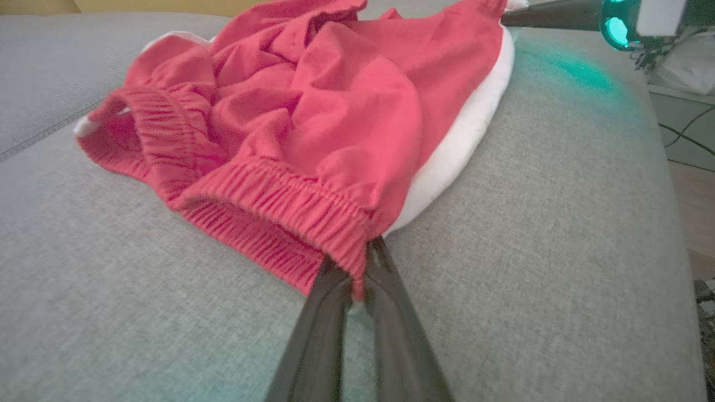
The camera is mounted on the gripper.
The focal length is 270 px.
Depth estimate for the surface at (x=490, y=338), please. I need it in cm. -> Approx. 9.4 cm
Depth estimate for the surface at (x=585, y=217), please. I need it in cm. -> Approx. 12.7 cm
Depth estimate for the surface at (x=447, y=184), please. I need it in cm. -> Approx. 13.4 cm
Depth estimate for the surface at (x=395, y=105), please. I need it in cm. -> Approx. 14.3 cm
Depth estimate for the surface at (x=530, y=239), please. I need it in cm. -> Approx. 11.8 cm
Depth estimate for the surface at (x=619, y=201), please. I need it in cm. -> Approx. 13.5 cm
